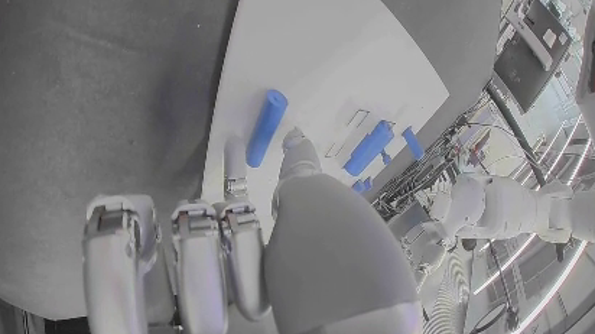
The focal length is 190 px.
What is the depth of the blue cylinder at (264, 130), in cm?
12.3
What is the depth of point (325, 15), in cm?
9.6
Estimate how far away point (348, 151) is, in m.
0.218
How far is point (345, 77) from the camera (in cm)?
14.0
